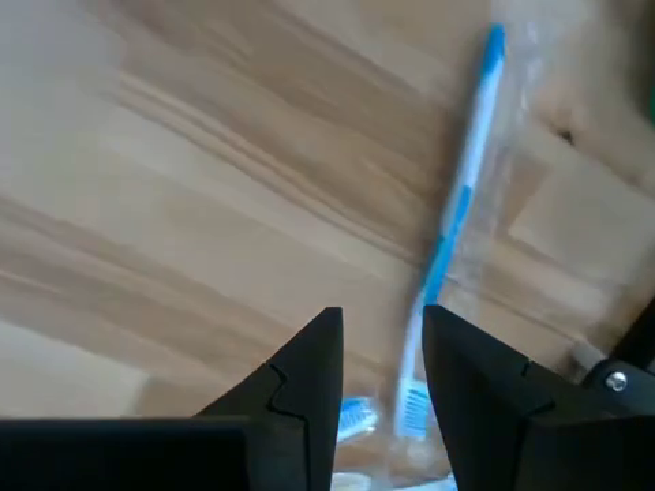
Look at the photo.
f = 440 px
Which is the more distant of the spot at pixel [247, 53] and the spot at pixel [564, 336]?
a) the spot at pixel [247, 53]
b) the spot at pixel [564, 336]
b)

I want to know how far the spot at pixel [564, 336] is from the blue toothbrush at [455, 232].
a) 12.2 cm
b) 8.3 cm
b)

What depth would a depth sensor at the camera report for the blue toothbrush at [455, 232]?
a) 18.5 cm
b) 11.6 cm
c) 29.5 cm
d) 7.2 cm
a)

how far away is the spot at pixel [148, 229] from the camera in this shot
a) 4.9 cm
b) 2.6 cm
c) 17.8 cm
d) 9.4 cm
c)

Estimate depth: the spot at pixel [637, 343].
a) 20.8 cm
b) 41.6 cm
a)

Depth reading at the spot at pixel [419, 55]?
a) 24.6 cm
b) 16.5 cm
b)

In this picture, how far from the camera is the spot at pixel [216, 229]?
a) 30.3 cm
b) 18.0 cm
b)

